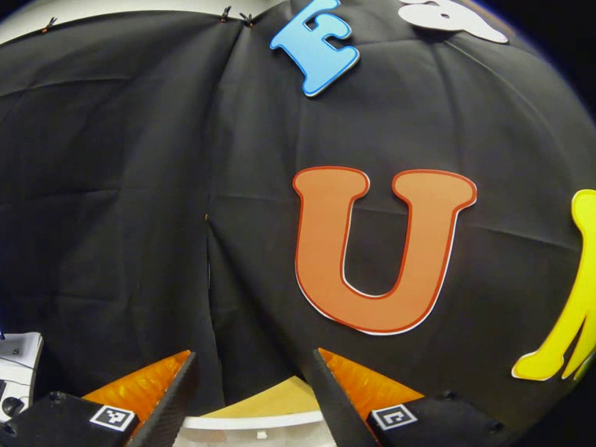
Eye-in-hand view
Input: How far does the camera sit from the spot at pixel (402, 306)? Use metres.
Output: I'd say 0.324 m.
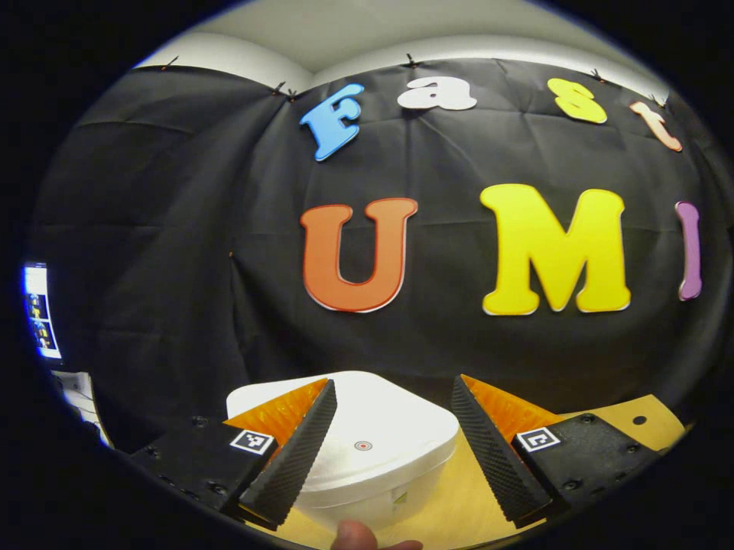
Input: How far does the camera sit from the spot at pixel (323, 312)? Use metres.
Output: I'd say 0.570 m.
